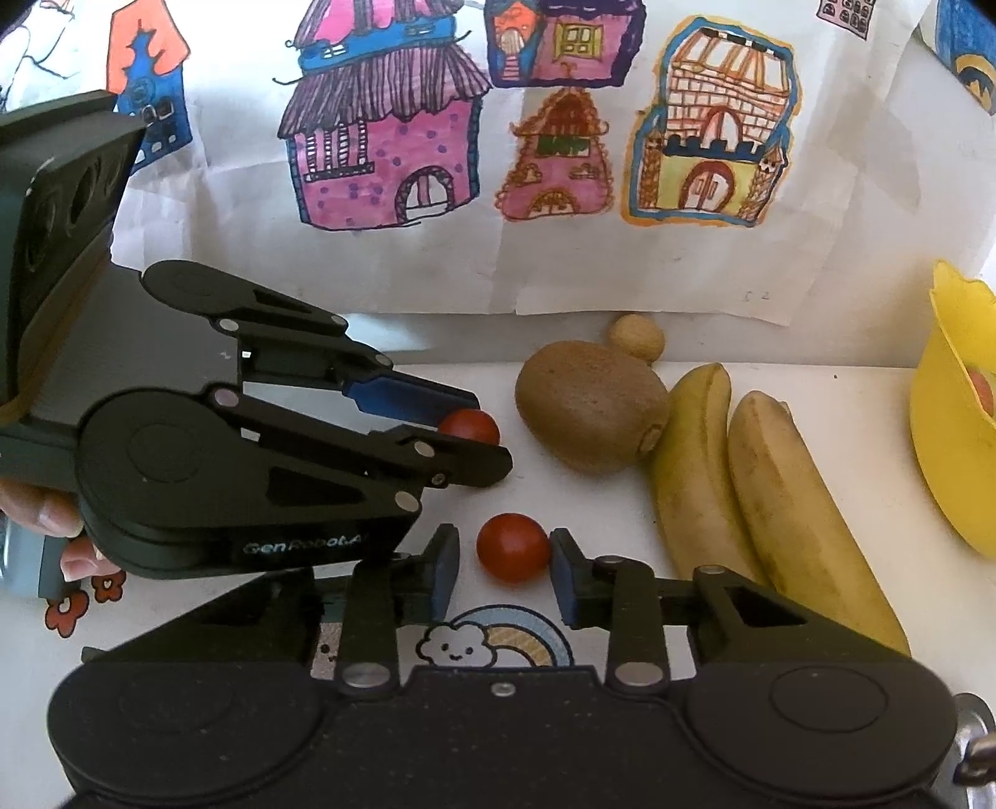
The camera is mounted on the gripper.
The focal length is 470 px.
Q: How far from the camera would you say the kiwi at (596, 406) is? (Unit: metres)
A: around 0.174 m
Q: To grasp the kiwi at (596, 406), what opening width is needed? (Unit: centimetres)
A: around 6.3 cm
